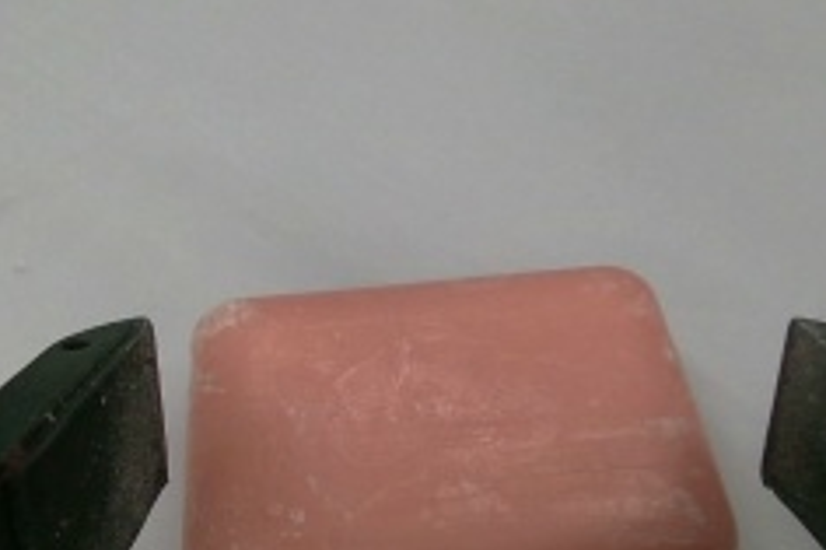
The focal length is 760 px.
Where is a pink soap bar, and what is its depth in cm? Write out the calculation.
Location: (449, 467)
Edge pixels: (189, 482), (701, 431)
Size in the image = sqrt((701 - 189)**2 + (482 - 431)**2) = 515 px
Real size ~ 7.4 cm
Depth = focal length * real size / size in the image = 760 * 7.4 / 515 = 10.9 cm
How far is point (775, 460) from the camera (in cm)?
9.5
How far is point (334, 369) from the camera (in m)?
0.115
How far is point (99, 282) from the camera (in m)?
0.161
